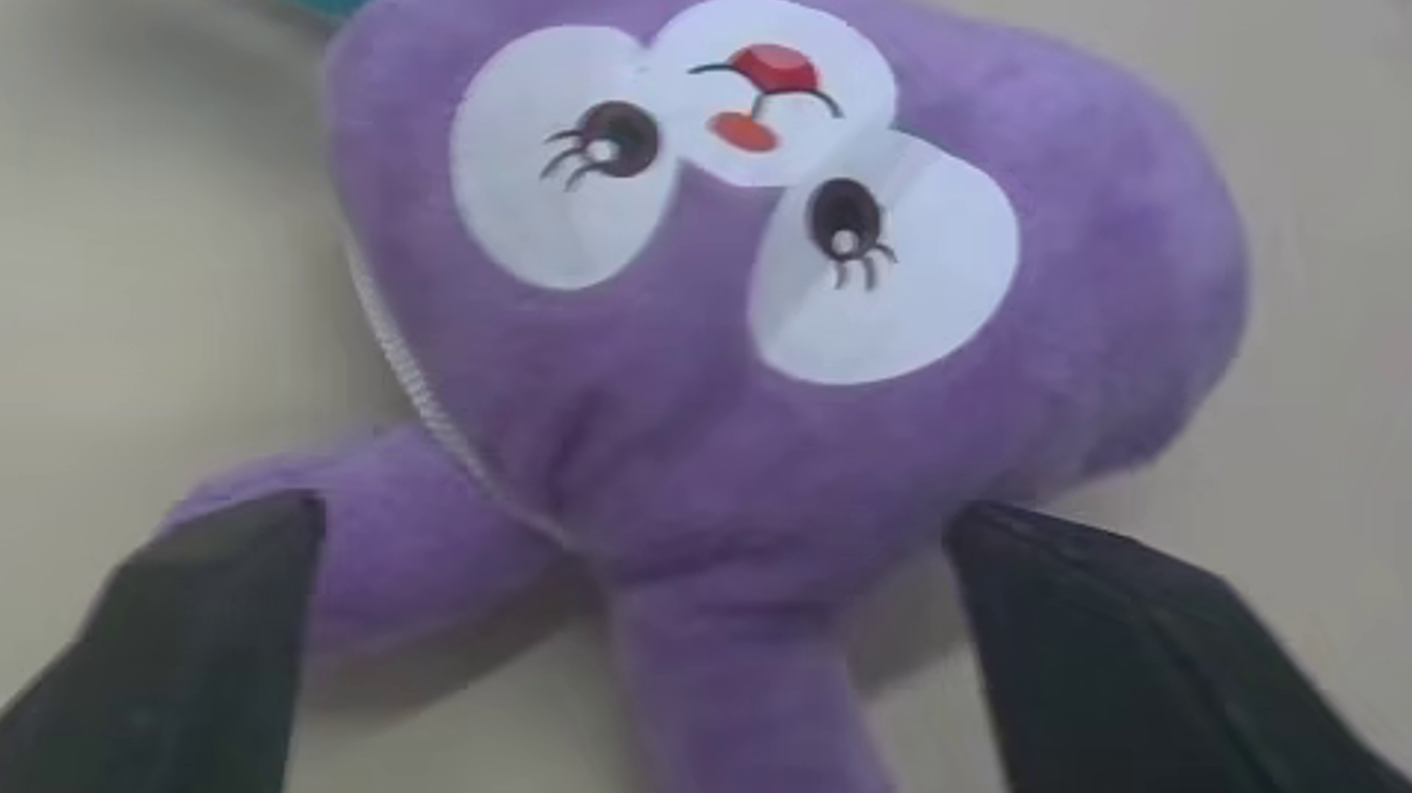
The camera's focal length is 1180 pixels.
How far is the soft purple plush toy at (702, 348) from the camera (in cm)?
11.5
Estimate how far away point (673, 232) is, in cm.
10.8
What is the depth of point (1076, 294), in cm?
11.0
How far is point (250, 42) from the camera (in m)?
0.156
